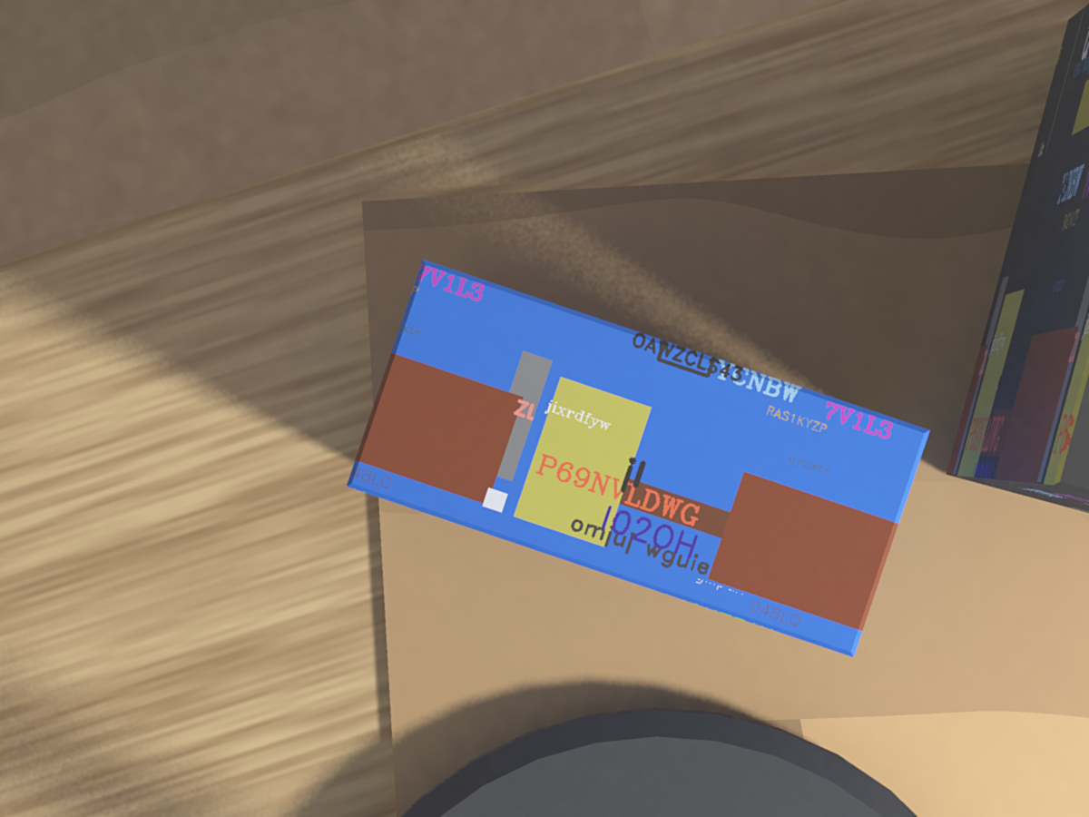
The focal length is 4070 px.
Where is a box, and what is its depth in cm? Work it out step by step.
Pixel: (638, 457)
Edges: (385, 373), (891, 543)
Size in pixels = sqrt((891 - 385)^2 + (543 - 373)^2) = 534 px
Real size ≈ 9.0 cm
Depth = focal length * real size / size in pixels = 4070 * 9.0 / 534 = 68.6 cm
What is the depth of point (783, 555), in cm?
68.5
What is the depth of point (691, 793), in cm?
82.9
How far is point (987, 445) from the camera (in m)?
0.78
